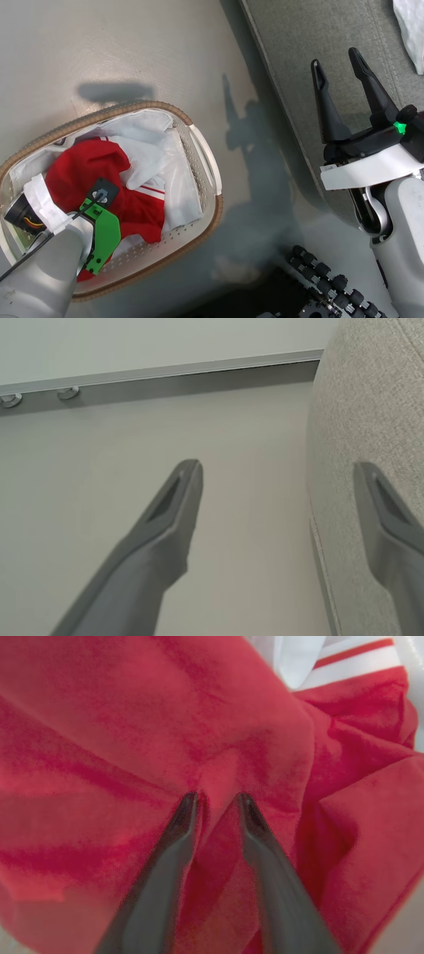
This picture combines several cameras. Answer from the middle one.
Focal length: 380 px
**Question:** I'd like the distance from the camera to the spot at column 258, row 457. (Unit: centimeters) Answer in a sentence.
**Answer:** Measured from the camera, the spot at column 258, row 457 is 55.7 centimeters away.

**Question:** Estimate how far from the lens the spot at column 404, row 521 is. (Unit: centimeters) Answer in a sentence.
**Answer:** The spot at column 404, row 521 appears at a camera distance of 8.1 centimeters.

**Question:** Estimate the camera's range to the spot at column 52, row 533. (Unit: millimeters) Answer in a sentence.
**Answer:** Relative to the camera, the spot at column 52, row 533 sits at a depth of 544 millimeters.

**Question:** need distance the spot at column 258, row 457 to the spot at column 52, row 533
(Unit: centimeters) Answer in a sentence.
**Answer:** Measured point to point, the spot at column 258, row 457 and the spot at column 52, row 533 are 29.7 centimeters apart.

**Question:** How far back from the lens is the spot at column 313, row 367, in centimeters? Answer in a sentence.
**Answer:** The distance from the camera to the spot at column 313, row 367 is 65.3 centimeters.

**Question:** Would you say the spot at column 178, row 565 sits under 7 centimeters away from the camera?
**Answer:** no

